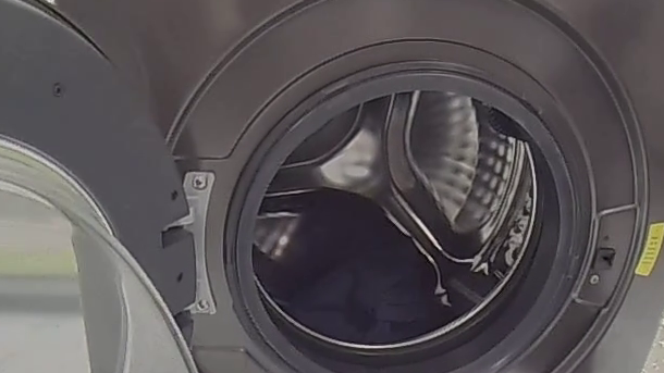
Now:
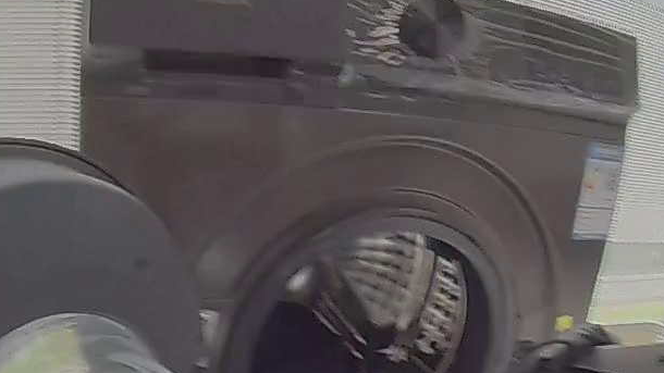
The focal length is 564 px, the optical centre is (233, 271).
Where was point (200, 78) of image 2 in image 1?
out of view
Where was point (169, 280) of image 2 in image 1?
[107, 115]
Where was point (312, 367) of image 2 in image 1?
[371, 267]
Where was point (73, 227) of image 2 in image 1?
out of view
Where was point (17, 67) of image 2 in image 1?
out of view
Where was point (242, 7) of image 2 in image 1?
out of view
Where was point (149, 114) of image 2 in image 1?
out of view
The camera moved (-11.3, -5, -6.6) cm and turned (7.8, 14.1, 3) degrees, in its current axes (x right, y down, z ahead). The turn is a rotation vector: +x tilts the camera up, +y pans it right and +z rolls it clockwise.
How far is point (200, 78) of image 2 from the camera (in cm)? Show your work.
Match in image 1: out of view, so can't triangulate
Estimated depth ~ 43.3 cm
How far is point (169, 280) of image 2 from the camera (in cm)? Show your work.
Match in image 1: (107, 115)
Lens distortion: small
With the camera's turn undone = (107, 115) rotated by (-7.8, -14.1, -3) degrees = (-51, 196)
Disparity in x = -51 - 169 = -220 px
Pixels from centre = -51 - 233 = -284 px
Depth = (focal length * move right - pixels from centre * move ahead) / disparity = (564 * (-11.3) - (-284) * (-6.6)) / (-220) = (-6373.2 - 1874.4) / (-220) = -8247.6 / (-220) = 37.5 cm
